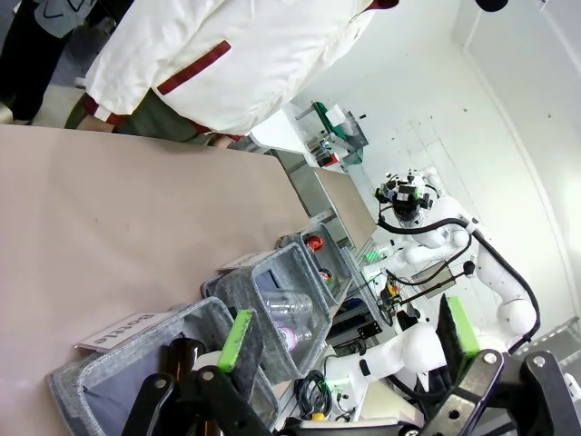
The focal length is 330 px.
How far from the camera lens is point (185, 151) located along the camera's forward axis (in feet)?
2.39

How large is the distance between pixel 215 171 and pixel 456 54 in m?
3.60

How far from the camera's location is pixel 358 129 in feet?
8.67

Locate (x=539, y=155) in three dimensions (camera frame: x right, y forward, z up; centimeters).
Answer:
(265.3, 274.3, 71.4)

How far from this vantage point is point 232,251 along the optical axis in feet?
2.34

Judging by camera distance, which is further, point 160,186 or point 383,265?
point 383,265

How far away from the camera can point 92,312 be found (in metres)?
0.36

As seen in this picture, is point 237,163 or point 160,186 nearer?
point 160,186

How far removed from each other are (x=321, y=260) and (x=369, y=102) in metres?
3.00

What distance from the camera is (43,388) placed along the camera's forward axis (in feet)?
0.83

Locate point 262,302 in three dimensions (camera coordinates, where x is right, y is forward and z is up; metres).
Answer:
(-0.045, 0.522, -0.130)

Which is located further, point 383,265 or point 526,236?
point 526,236

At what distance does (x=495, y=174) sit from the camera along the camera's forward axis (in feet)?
9.97

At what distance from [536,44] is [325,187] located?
2667mm

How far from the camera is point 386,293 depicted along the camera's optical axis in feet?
7.13

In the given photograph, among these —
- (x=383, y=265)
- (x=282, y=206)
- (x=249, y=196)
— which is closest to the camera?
(x=249, y=196)

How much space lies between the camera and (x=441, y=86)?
320.8 centimetres

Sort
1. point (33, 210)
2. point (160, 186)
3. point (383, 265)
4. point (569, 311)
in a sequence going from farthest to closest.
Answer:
point (569, 311) > point (383, 265) > point (160, 186) > point (33, 210)

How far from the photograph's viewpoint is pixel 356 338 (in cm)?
218.8

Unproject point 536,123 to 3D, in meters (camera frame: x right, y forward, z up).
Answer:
(2.575, 2.657, 1.046)

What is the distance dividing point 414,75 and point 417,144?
81.9 cm

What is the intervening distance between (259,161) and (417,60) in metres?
3.20

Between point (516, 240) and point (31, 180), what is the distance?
3831 mm
